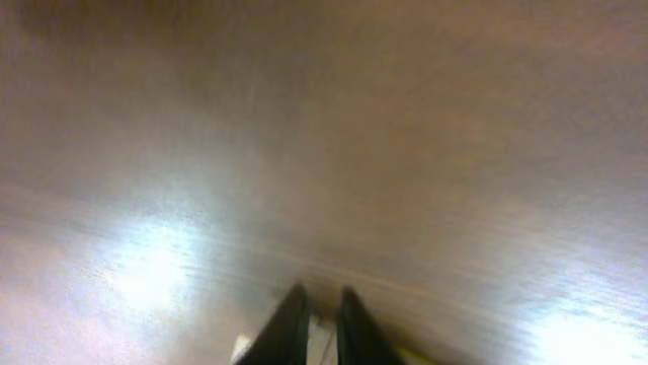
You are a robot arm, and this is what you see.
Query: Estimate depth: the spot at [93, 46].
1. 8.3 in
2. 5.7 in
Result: 2
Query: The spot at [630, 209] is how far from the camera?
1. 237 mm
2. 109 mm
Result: 2
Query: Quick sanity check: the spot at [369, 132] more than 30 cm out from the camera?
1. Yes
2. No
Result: 2
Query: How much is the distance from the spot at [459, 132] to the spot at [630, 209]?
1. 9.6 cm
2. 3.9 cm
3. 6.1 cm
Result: 3
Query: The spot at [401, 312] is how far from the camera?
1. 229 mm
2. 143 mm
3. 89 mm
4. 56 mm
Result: 2
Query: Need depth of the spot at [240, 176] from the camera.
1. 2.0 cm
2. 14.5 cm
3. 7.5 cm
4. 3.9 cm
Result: 2
